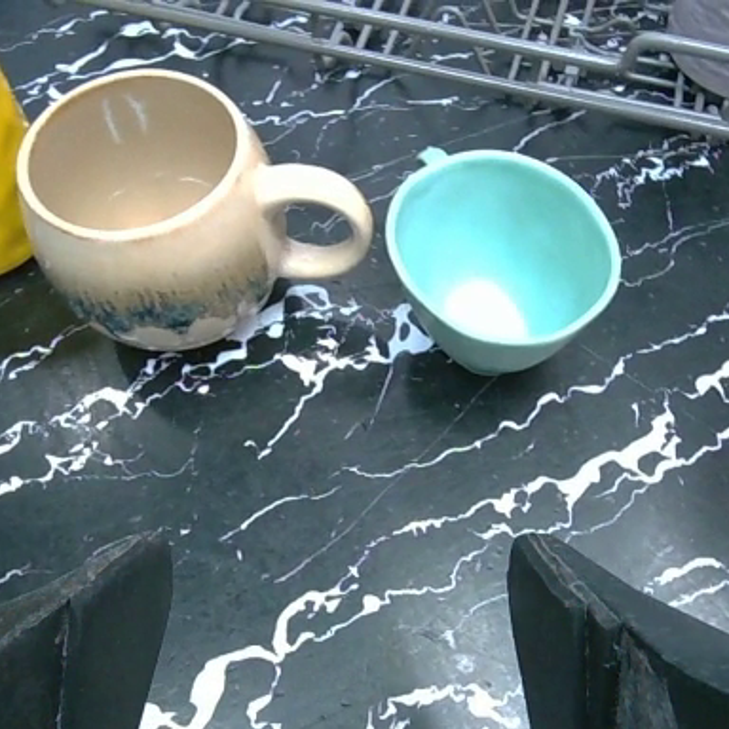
(1) Pulling the mint cup to centre it in the picture: is the leading edge its right or left side?
Solution: Left.
(2) If the cream ceramic mug and the mint cup were accidentally swapped, on which side of the mint cup would the cream ceramic mug then be, right or left?
Solution: Right.
(3) Which half of the photo, left or right, would you crop off to get rid of the cream ceramic mug?
Solution: Left.
